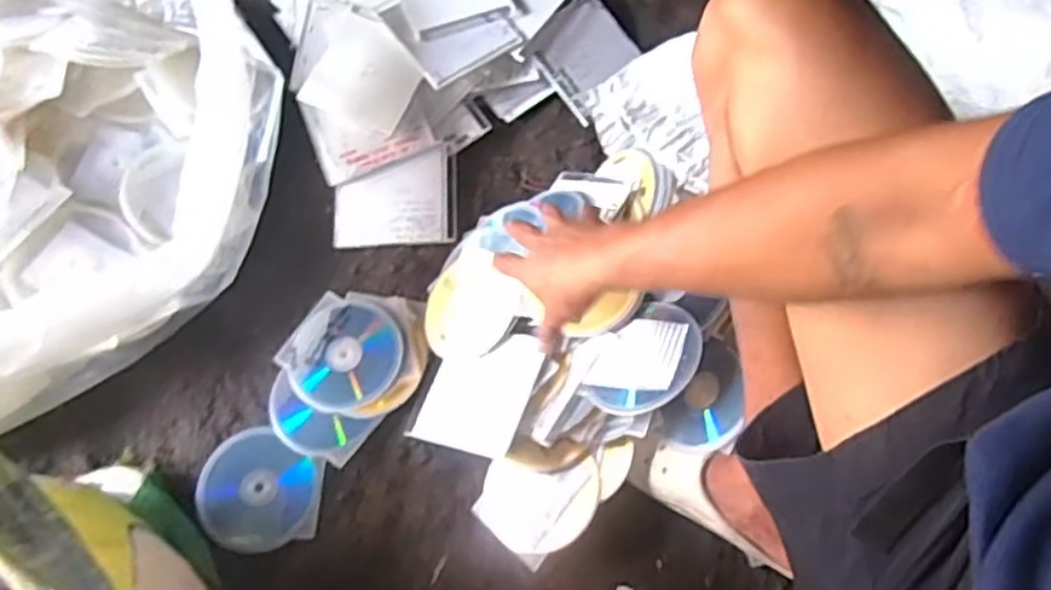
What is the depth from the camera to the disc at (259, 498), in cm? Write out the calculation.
Edge pixels: (195, 490), (323, 490)
Physical span across the view ≈ 13.0 cm
Span in the image = 323 - 195 = 128 px
Focal length ≈ 770 px
Distance from the camera = focal length · physical span / span in the image = 770 · 13.0 / 128 = 78.2 cm
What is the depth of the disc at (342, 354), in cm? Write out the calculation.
Edge pixels: (389, 306), (305, 404)
Physical span across the view ≈ 13.8 cm
Span in the image = √((389 - 305)² + (404 - 306)²) = 129 px
Distance from the camera = focal length · physical span / span in the image = 770 · 13.8 / 129 = 82.4 cm
